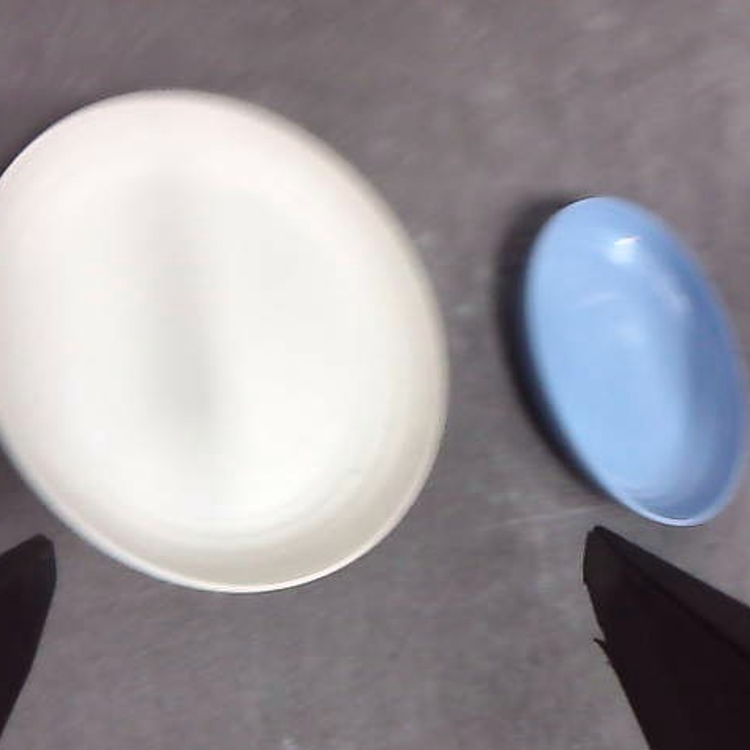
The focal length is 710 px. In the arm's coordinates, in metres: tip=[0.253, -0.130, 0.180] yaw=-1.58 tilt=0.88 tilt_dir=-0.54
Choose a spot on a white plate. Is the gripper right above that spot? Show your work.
White plate: pixel (204, 322)
Going straight down, the gripper lands at: (88, 607)
Error right in the picture ≈ 0.033 m
Error up in the picture ≈ 0.113 m
Picture right, in the arm's axes = (cos(yaw), sin(yaw)) = (cos(-1.58), sin(-1.58)) = (-0.009, -1.000)
Picture up, in the arm's axes = (-sin(yaw), cos(yaw)) = (1.000, -0.009)
Move = error right × picture right + error up × picture up = 0.033 × (-0.009, -1.000) + 0.113 × (1.000, -0.009) = (0.113, -0.034) m
Target = tip + move = (0.253, -0.130) + (0.113, -0.034) = (0.366, -0.164) m
Distance to move = √(0.113² + (-0.034)²) = 0.118 m
Lined up (within 0.02 m)? 0.118 ≥ 0.02, so no
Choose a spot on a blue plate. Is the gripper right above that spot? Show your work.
Blue plate: pixel (629, 332)
Going straight down, the gripper lands at: (88, 607)
Error right in the picture ≈ 0.318 m
Error up in the picture ≈ 0.175 m
Picture right, in the arm's axes = (cos(yaw), sin(yaw)) = (cos(-1.58), sin(-1.58)) = (-0.009, -1.000)
Picture up, in the arm's axes = (-sin(yaw), cos(yaw)) = (1.000, -0.009)
Move = error right × picture right + error up × picture up = 0.318 × (-0.009, -1.000) + 0.175 × (1.000, -0.009) = (0.172, -0.320) m
Target = tip + move = (0.253, -0.130) + (0.172, -0.320) = (0.425, -0.450) m
Distance to move = √(0.172² + (-0.320)²) = 0.363 m
Lined up (within 0.02 m)? 0.363 ≥ 0.02, so no
